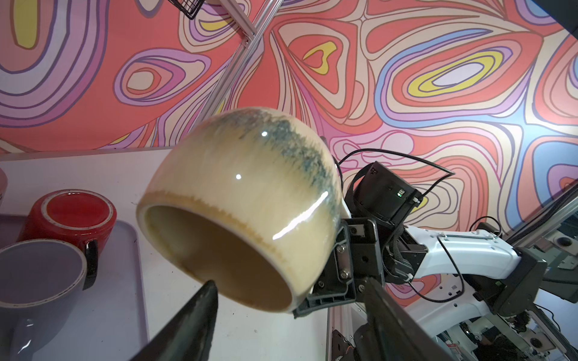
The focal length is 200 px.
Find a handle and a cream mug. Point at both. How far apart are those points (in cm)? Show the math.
Handle: at (91, 247), depth ≈ 26.6 cm
Cream mug: at (237, 209), depth ≈ 7.3 cm
Difference across the image ≈ 25.6 cm
Depth difference = 26.6 - 7.3 = 19.3 cm
Total distance = √(difference across the image² + depth difference²) = √(25.6² + 19.3²) = 32.1 cm
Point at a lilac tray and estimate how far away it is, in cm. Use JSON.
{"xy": [103, 332], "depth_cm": 26.8}
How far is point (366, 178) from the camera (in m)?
0.26
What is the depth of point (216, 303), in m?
0.10
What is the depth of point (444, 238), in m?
0.32
